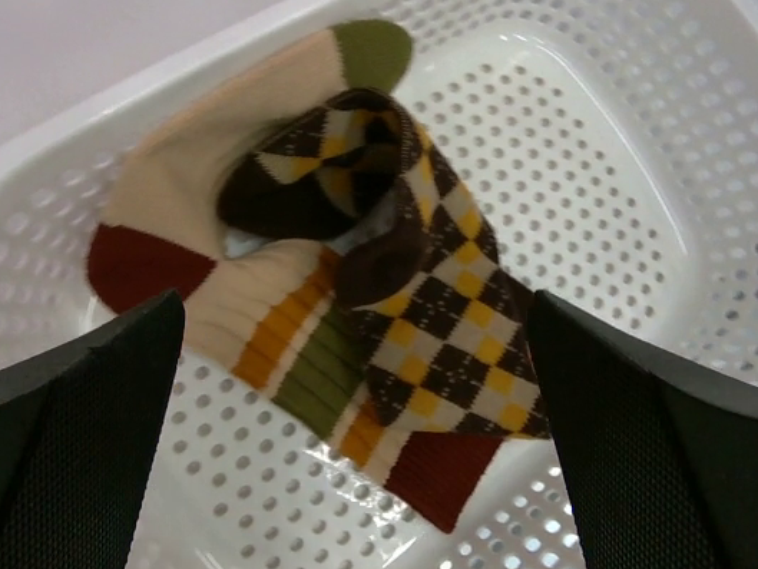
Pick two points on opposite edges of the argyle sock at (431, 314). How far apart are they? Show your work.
True span ≈ 16.5 cm
Edge pixels: (288, 128), (525, 436)
Apparent span = √((525 − 288)² + (436 − 128)²) = 389 px
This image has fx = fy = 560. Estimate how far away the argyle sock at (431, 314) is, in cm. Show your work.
Depth = focal length × true span / apparent span = 560 × 16.5 / 389 = 23.8 cm
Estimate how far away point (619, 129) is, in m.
0.314
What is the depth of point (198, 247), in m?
0.214
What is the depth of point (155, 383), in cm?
12.9
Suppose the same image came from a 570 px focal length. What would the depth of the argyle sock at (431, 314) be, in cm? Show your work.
Depth = focal length × true span / apparent span = 570 × 16.5 / 389 = 24.2 cm
